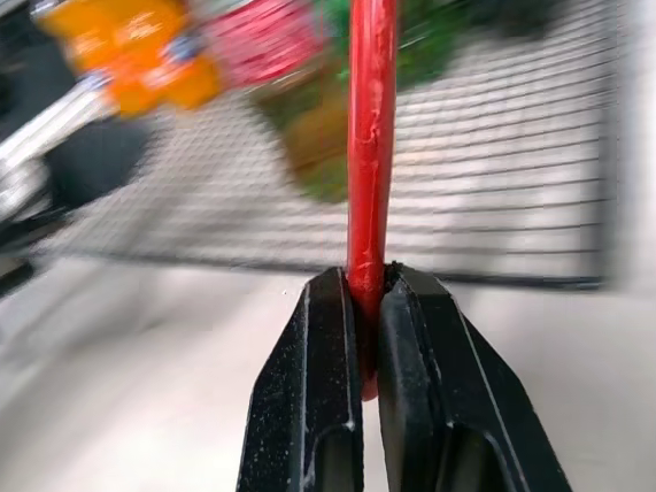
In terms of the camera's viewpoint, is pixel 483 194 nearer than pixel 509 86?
Yes

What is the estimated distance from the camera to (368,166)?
0.252 ft

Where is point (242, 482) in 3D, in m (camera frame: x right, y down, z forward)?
(-0.010, 0.029, 0.055)

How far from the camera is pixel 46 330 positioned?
27.7 cm

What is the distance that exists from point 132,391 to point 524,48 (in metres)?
0.290

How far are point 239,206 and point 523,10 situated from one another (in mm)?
196

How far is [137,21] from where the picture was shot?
1.167 ft

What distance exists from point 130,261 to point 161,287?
47 millimetres

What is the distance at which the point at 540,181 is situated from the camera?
0.200 metres

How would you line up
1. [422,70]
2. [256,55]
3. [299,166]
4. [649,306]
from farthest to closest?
[422,70] → [299,166] → [256,55] → [649,306]

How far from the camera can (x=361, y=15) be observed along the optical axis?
7.2 centimetres

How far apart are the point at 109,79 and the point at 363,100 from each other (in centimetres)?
43.8

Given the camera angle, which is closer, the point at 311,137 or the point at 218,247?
the point at 311,137

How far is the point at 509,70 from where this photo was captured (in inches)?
10.42

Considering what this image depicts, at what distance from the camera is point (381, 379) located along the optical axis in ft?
0.250

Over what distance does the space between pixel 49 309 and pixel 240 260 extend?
0.145m

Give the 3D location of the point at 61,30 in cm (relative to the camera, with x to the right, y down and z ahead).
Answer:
(-24.3, -19.7, 40.1)

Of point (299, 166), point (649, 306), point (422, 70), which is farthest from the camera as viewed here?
point (422, 70)

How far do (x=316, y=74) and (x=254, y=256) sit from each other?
0.328ft

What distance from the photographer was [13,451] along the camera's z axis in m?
0.221

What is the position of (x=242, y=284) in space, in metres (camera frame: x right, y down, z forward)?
(-0.044, 0.020, 0.233)

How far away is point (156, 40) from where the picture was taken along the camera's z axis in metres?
0.362
